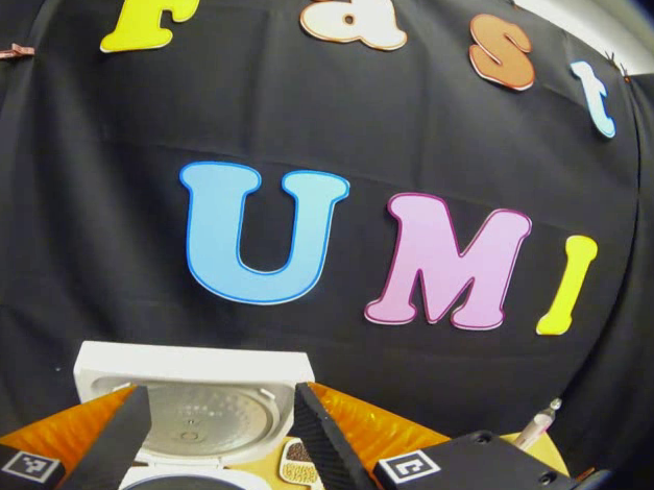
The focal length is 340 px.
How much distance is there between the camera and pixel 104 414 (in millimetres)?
95

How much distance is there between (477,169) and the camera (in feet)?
2.277

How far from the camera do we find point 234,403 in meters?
0.278

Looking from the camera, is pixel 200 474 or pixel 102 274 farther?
pixel 102 274

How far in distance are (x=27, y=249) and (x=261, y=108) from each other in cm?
65.6

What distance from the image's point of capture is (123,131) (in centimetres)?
58.0

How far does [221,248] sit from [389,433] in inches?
23.38

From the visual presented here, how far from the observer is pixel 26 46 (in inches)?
17.49

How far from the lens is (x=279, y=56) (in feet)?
2.017

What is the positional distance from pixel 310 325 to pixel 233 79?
61.2 centimetres

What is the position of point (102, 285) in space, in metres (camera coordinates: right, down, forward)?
(-0.481, 0.107, 0.602)

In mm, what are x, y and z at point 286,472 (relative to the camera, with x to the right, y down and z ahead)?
(-31, 512, 520)

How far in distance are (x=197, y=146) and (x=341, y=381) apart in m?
0.658

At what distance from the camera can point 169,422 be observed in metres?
0.272

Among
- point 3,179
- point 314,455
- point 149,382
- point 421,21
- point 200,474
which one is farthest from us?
point 421,21

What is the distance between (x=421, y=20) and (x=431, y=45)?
94mm

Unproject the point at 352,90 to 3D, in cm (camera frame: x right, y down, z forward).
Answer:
(7.7, -36.7, 64.6)

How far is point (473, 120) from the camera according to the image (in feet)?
2.252

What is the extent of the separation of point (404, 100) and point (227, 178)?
0.434 m

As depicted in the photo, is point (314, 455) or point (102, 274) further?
point (102, 274)

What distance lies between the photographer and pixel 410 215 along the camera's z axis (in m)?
0.682

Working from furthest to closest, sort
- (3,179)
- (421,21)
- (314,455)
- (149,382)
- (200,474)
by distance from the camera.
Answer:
1. (421,21)
2. (3,179)
3. (200,474)
4. (149,382)
5. (314,455)

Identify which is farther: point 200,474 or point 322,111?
point 322,111
